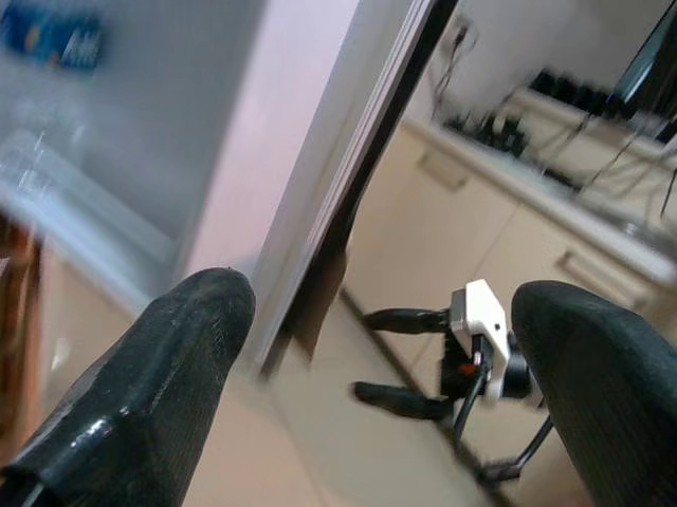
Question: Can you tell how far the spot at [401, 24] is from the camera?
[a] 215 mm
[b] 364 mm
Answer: [a] 215 mm

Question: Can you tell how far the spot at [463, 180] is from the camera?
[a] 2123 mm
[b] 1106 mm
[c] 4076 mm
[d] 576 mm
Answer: [b] 1106 mm

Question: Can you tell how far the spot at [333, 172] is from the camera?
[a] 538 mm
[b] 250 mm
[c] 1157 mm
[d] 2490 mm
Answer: [b] 250 mm

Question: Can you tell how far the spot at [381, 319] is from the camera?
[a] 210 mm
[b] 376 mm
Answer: [b] 376 mm

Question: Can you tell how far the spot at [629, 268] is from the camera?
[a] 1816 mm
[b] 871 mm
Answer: [b] 871 mm

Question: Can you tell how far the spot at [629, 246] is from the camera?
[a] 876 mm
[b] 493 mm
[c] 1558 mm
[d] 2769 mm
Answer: [a] 876 mm

